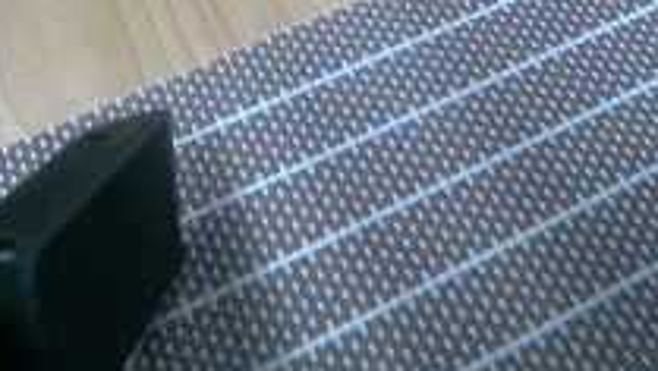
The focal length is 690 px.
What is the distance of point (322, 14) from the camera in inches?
4.74

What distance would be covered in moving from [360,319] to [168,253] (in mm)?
28

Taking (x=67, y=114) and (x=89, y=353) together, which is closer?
(x=89, y=353)

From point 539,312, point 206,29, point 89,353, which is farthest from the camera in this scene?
point 206,29

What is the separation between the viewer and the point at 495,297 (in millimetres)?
99

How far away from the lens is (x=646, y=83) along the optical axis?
0.361ft

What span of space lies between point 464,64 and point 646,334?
51 mm

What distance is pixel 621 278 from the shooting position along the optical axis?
9.8cm

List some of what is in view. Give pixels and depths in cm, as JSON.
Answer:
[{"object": "woven striped placemat", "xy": [533, 61], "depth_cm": 11.3}]

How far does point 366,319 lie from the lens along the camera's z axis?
9.9 centimetres

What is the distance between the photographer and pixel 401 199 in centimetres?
10.6

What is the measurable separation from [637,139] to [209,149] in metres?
0.069

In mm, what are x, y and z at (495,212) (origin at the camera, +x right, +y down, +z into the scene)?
(26, 4, 104)

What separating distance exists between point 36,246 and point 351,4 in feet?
0.250

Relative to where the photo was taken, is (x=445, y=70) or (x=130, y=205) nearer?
(x=130, y=205)

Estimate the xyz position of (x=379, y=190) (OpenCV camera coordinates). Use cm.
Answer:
(0.8, 0.1, 10.6)

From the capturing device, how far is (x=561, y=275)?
0.099 meters

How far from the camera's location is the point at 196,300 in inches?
4.03
